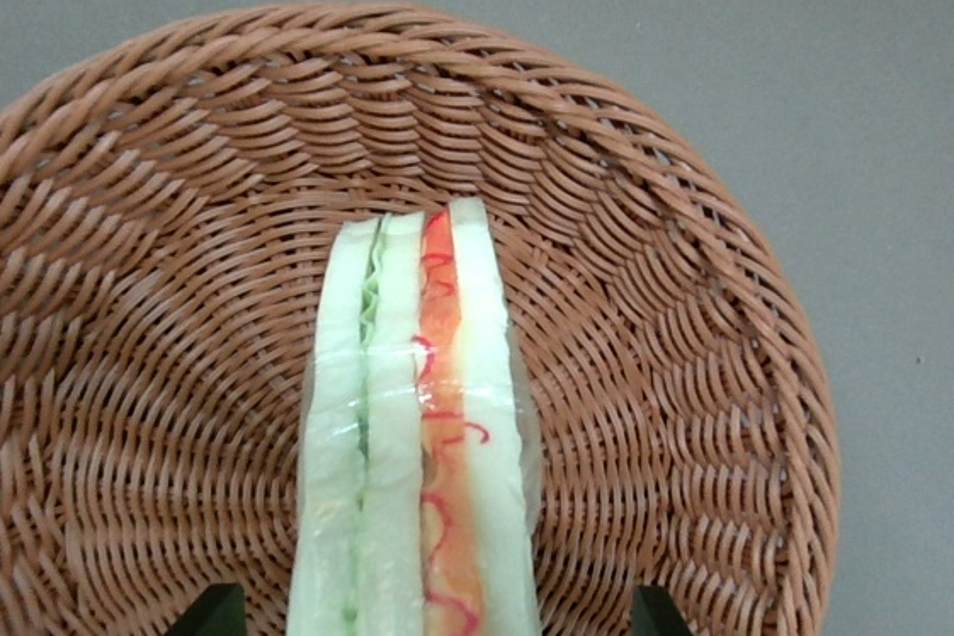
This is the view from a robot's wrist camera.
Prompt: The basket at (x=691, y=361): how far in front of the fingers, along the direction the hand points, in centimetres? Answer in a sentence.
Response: Projected onto the approach axis, the distance from the fingertips to the basket at (x=691, y=361) comes to 6.4 cm.

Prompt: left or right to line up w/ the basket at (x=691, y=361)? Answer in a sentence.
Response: The basket at (x=691, y=361) is positioned to the gripper's right.

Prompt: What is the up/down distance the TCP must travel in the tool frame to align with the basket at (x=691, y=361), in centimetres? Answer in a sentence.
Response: Relative to where the jaws point in the wrist view, the basket at (x=691, y=361) is 5.1 cm up.

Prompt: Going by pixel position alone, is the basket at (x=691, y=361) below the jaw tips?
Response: No.

